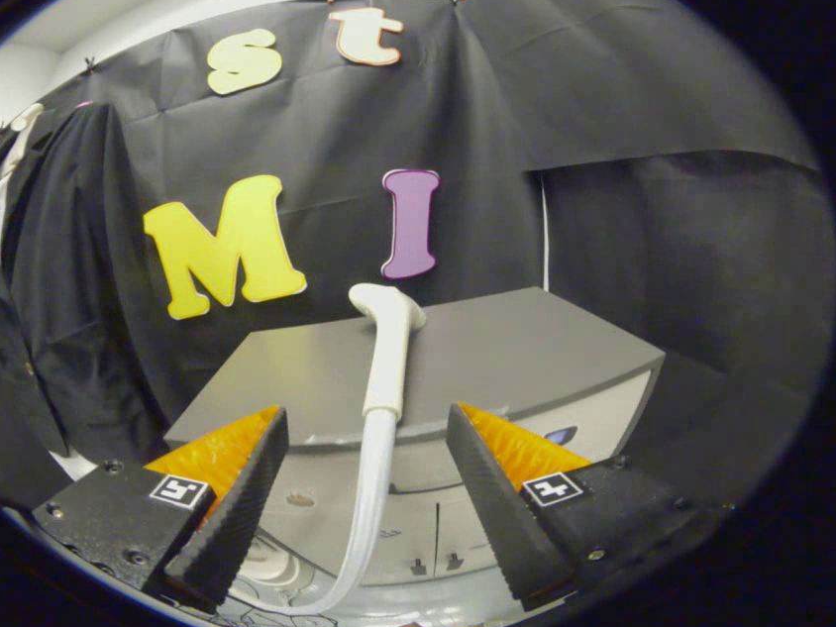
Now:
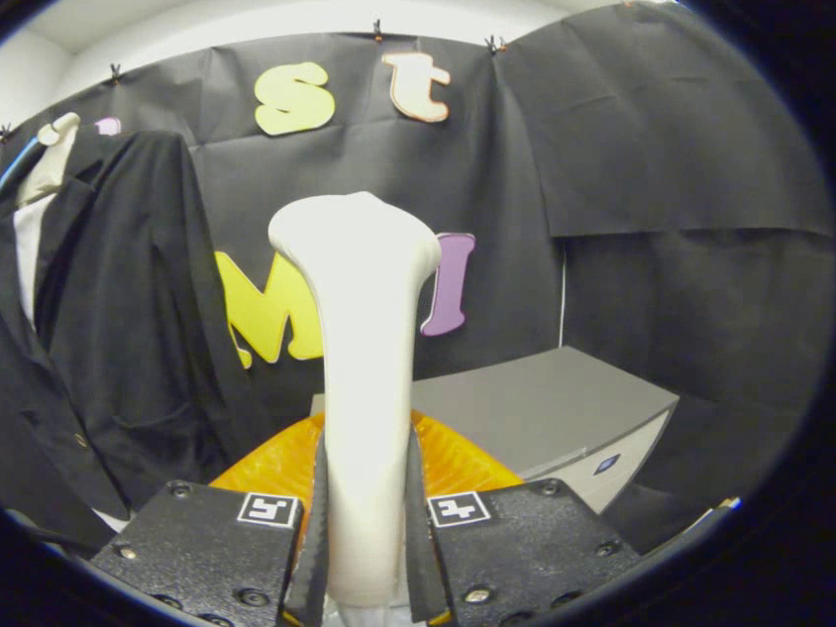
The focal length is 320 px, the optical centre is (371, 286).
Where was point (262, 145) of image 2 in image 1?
[215, 104]
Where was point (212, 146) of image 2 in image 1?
[171, 111]
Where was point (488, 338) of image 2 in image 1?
[462, 279]
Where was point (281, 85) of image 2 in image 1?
[232, 51]
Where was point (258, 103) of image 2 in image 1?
[210, 70]
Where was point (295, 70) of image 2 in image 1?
[245, 37]
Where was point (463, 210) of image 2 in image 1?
[422, 148]
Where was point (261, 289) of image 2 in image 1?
[214, 233]
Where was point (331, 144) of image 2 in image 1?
[279, 95]
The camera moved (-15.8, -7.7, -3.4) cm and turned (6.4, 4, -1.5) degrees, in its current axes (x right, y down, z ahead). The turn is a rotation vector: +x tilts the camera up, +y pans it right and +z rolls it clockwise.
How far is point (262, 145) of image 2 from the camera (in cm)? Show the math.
Same point in image 1: (215, 104)
Lens distortion: too large to triangulate
Depth ≈ 63.4 cm
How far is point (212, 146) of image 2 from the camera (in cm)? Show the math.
Same point in image 1: (171, 111)
Lens distortion: too large to triangulate
Depth ≈ 60.6 cm
